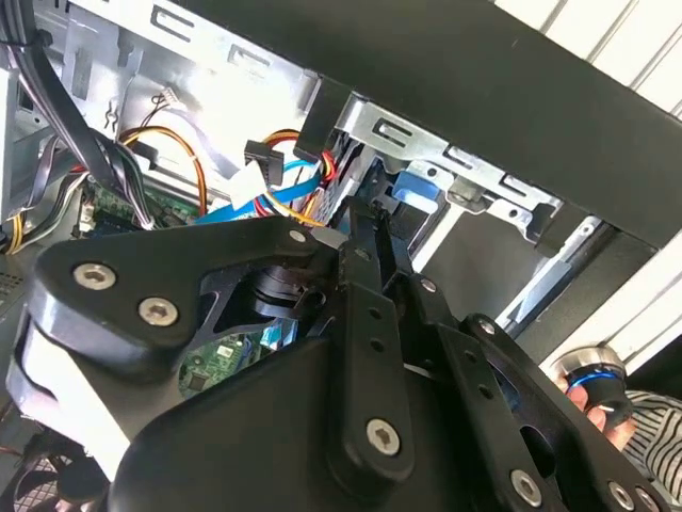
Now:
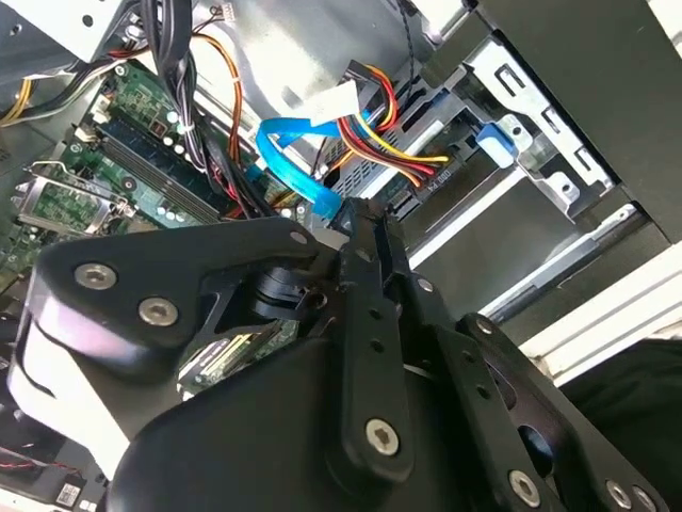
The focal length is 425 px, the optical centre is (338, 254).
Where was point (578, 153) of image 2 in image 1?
[503, 182]
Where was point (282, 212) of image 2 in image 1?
hidden
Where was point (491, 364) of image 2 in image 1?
on the gripper
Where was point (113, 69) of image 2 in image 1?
[85, 180]
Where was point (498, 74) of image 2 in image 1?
[376, 130]
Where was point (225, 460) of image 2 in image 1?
on the gripper
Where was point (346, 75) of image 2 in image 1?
[247, 156]
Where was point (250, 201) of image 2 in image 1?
hidden
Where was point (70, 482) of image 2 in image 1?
out of view
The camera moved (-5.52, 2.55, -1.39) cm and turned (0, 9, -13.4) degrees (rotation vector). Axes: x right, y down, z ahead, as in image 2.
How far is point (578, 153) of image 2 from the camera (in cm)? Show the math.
Same point in image 1: (503, 182)
Lens distortion: small
With the camera's turn undone = (503, 182) rotated by (0, -9, 13.4) degrees = (442, 216)
Parallax in x = 442 - 578 = -136 px
Pixels from centre = 442 - 338 = 104 px
Depth = (focal length × move right - pixels from centre × move ahead) / parallax = (425 × (-5.52) - 104 × (-1.39)) / (-136) = (-2346 - (-144.56)) / (-136) = -2201.44 / (-136) = 16.2 cm
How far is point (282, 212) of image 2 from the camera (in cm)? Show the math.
Same point in image 1: hidden, so can't triangulate
Estimated depth ≈ 28.3 cm
